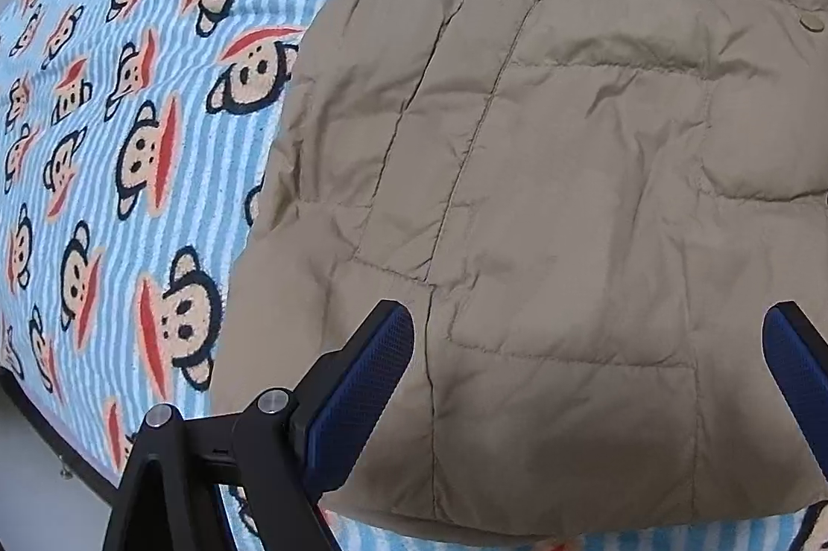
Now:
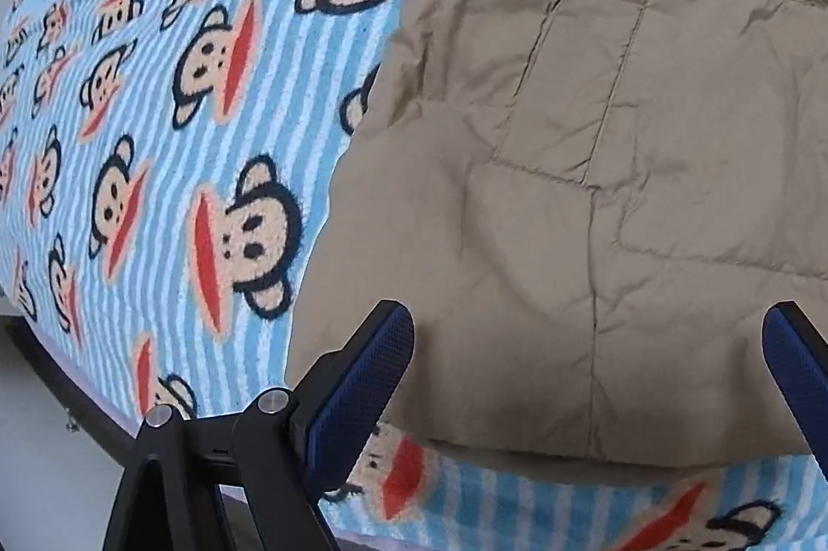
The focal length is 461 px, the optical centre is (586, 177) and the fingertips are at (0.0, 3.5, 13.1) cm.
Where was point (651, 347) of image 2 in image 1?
[480, 433]
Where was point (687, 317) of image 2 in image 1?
[512, 407]
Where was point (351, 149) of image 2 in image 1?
[247, 249]
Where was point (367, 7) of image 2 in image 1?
[263, 106]
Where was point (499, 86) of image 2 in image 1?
[360, 188]
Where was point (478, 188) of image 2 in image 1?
[340, 286]
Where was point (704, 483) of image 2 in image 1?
[564, 546]
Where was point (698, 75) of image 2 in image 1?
[536, 167]
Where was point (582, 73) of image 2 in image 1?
[428, 172]
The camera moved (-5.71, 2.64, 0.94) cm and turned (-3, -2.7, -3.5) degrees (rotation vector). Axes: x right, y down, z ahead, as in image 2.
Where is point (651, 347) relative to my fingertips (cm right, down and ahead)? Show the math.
In image 1: (480, 433)
Lens distortion: too large to triangulate
Depth by eye ≈ 14.0 cm
Right of the camera ≈ 2.1 cm
Down from the camera ≈ 5.5 cm
Offset = (right, down, depth) - fingertips = (2.1, 5.5, 14.0) - (0.0, 3.5, 13.1) = (2.1, 2.0, 0.9) cm
Would the fingertips close on that exact spot? no
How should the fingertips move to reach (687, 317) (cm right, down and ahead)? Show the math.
In image 1: (512, 407)
Lens distortion: too large to triangulate
Depth by eye ≈ 14.4 cm
Right of the camera ≈ 3.3 cm
Down from the camera ≈ 4.6 cm
Offset = (right, down, depth) - fingertips = (3.3, 4.6, 14.4) - (0.0, 3.5, 13.1) = (3.3, 1.1, 1.3) cm
Would the fingertips close on that exact spot? maybe
